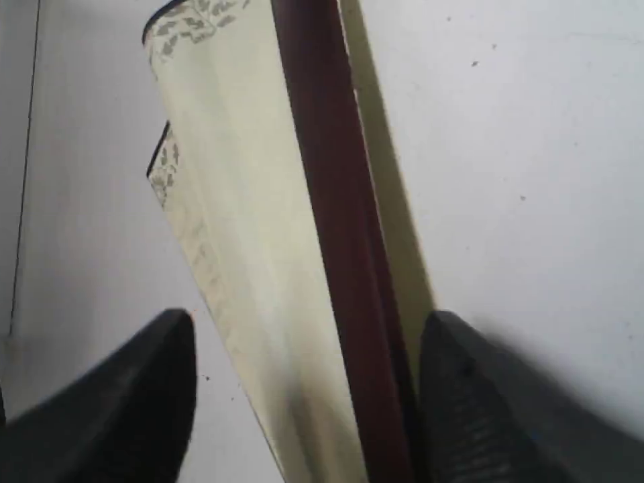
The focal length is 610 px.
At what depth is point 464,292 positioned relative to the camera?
0.132 m

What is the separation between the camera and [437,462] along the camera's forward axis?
11.1 cm

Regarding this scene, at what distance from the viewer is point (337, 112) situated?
5.74 inches

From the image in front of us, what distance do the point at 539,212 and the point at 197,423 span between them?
168 mm

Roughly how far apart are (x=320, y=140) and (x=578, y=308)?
0.067 metres

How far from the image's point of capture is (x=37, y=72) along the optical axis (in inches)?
22.22

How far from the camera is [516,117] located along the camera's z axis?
0.121 metres

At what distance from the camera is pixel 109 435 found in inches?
2.92

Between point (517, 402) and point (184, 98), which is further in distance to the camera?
point (184, 98)

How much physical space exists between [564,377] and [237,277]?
104mm

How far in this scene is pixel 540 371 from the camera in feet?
0.382

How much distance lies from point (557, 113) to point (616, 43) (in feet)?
0.049

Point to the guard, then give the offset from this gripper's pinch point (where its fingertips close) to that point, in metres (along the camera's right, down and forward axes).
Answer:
[328,168], offset (0.004, -0.040, 0.021)

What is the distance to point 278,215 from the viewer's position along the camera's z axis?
0.174 metres

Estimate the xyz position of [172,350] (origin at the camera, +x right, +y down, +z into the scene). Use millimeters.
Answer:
(-25, 18, 102)

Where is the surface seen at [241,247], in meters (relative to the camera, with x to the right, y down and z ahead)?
(-0.024, 0.002, 0.185)

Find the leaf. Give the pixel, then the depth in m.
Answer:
(247, 200), 0.185 m

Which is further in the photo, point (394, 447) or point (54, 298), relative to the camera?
point (54, 298)

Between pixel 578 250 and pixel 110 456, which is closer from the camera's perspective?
pixel 110 456
